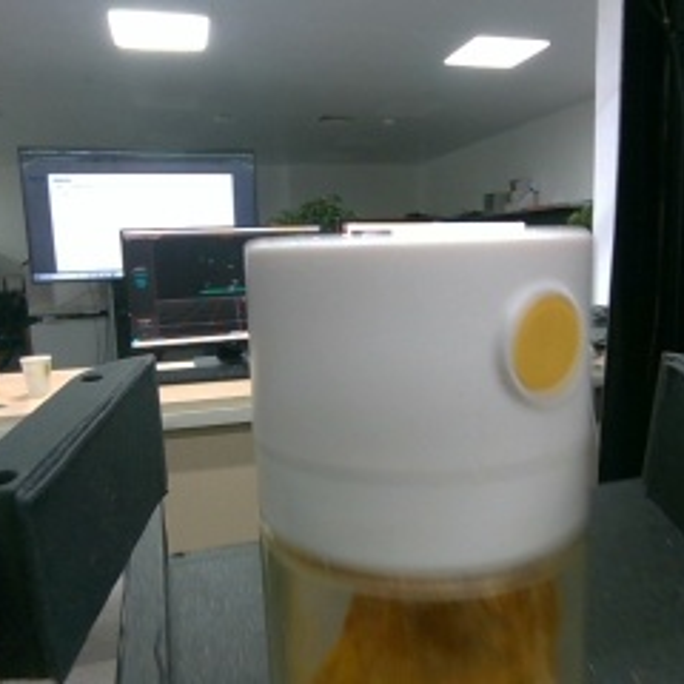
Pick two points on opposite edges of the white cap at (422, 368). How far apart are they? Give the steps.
True span ≈ 4.4 cm
Opposite edges: (418, 239), (430, 570)
Span in the image = √((430 - 418)² + (570 - 239)²) = 331 px
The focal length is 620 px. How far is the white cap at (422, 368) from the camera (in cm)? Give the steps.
Distance from the camera = focal length · true span / span in the image = 620 · 4.4 / 331 = 8.2 cm
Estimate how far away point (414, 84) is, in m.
4.984
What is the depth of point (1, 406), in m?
1.369
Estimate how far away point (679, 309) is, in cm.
115.1
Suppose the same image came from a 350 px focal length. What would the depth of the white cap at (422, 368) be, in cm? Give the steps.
Distance from the camera = focal length · true span / span in the image = 350 · 4.4 / 331 = 4.7 cm
